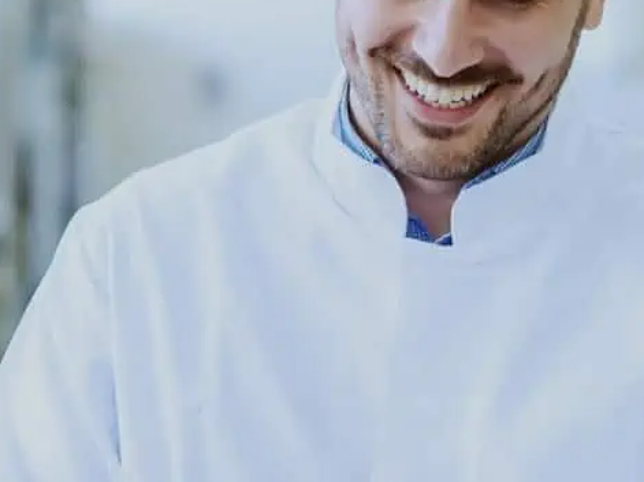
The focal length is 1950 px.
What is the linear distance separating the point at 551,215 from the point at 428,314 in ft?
0.31

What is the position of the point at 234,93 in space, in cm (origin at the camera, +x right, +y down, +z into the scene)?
(-25, -41, 548)

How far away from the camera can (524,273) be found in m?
1.11

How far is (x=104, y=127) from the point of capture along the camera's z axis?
5.38 meters

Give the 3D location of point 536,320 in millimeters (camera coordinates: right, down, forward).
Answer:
(120, 45, 1103)

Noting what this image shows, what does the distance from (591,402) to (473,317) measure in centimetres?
8

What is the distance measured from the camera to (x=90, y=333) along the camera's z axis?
1120 millimetres

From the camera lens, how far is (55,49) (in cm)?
353

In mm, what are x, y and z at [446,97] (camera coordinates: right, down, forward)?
(68, -79, 1076)

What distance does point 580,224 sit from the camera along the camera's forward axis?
44.7 inches

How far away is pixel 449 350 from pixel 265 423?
11 centimetres

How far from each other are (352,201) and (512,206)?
0.30 ft

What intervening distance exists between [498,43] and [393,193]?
0.37 feet

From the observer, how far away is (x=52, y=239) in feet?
12.4

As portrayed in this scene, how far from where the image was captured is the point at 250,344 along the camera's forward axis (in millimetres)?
1099

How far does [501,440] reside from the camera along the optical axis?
3.52ft

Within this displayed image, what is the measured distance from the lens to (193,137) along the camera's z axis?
5542mm

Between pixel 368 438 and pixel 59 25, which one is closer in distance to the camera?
pixel 368 438

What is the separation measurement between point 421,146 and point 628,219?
0.44 feet

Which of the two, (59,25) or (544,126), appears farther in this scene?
(59,25)
